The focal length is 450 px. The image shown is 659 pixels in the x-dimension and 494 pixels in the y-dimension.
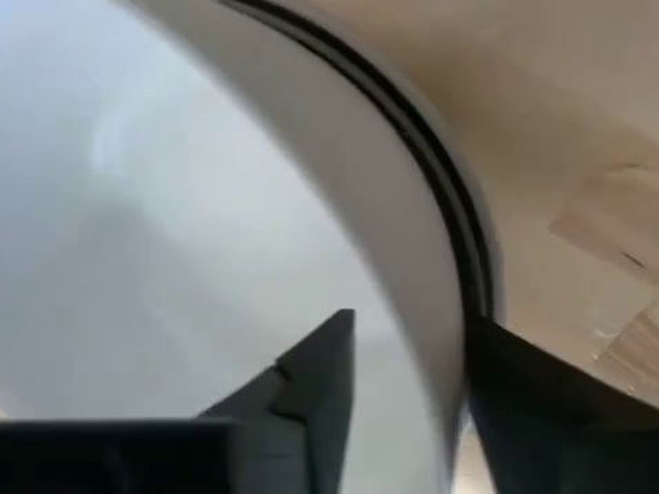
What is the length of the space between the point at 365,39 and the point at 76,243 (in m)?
0.138

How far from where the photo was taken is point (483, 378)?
84 millimetres

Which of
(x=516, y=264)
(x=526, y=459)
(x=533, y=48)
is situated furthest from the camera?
(x=516, y=264)

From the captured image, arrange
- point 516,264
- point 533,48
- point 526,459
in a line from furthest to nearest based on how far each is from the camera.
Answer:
point 516,264 → point 533,48 → point 526,459

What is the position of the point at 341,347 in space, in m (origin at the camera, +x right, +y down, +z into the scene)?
(0.002, 0.019, 0.082)

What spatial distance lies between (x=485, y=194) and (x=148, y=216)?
0.133 metres

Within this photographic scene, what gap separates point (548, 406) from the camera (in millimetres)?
60

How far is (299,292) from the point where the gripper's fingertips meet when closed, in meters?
0.072

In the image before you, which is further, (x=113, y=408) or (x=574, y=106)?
(x=113, y=408)

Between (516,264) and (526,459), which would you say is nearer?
(526,459)

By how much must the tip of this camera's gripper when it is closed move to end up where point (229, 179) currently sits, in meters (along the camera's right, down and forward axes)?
(-0.057, -0.045, 0.063)

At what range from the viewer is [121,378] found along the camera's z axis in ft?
0.604

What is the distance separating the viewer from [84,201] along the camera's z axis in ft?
0.600

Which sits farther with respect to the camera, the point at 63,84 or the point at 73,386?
the point at 73,386

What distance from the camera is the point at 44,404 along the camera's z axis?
6.95 inches

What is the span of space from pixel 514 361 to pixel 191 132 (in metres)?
0.138

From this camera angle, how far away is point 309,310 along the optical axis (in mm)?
172

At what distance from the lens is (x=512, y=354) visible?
7.5cm

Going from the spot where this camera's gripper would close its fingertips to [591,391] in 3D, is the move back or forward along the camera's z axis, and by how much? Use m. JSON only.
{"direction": "back", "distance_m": 0.046}

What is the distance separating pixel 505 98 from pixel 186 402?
0.544 feet

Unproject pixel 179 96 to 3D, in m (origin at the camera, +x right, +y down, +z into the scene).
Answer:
(-0.052, -0.053, 0.160)

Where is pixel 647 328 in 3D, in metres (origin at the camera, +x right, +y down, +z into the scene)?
(0.123, 0.032, 0.161)

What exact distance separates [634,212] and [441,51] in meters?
0.088

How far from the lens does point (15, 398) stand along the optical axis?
178mm

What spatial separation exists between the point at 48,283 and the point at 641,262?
228mm

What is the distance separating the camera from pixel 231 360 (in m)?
0.186

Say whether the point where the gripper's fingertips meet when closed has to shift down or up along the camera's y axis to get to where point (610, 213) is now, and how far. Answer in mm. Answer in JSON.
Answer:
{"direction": "up", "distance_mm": 32}
